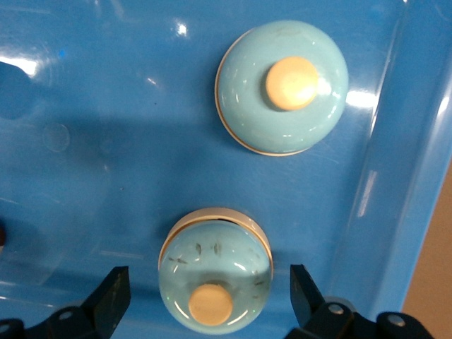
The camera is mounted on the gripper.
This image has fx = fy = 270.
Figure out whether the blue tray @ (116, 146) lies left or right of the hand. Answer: Pretty sure it's left.
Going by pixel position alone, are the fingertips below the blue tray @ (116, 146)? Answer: Yes.
